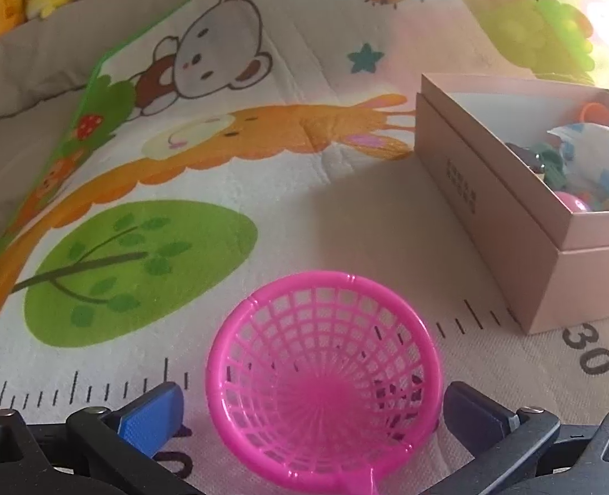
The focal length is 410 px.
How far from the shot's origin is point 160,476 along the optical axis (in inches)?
2.61

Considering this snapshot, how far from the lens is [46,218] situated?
12.95 inches

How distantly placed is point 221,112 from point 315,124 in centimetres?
17.7

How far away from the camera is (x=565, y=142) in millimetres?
255

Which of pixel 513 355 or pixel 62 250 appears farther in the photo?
pixel 62 250

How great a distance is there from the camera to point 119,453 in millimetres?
73

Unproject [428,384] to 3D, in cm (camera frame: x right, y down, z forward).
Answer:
(4.0, 4.4, 12.6)

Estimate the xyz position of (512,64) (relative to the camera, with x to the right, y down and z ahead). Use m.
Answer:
(0.243, -0.222, 0.416)

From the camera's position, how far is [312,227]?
25.6 cm

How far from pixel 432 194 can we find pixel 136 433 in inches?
9.40

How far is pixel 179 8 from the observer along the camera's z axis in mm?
634

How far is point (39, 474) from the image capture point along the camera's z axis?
0.058m

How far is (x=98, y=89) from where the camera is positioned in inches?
25.56

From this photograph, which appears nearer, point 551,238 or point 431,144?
point 551,238

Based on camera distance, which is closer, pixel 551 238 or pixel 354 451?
pixel 354 451

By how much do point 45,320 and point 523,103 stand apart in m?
0.387

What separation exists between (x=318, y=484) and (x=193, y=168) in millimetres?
277
